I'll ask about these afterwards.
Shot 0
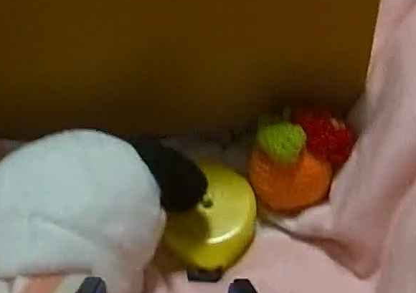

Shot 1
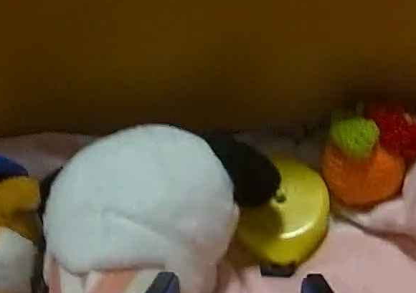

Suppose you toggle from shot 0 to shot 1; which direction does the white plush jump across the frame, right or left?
right
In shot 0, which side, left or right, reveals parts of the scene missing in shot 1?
right
